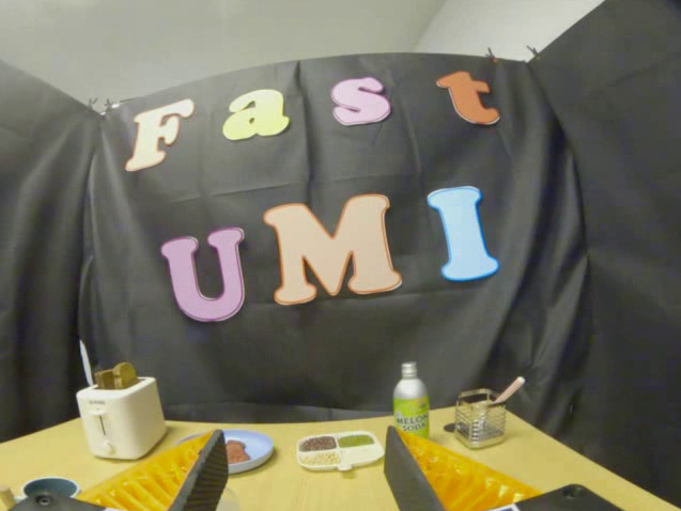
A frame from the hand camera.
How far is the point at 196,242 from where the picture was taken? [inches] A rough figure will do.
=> 41
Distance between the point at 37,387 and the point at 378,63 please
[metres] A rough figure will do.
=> 1.75
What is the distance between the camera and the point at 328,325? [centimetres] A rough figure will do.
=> 92
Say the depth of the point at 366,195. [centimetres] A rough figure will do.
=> 102
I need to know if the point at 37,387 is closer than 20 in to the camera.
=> no
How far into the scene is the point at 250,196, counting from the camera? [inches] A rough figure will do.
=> 42
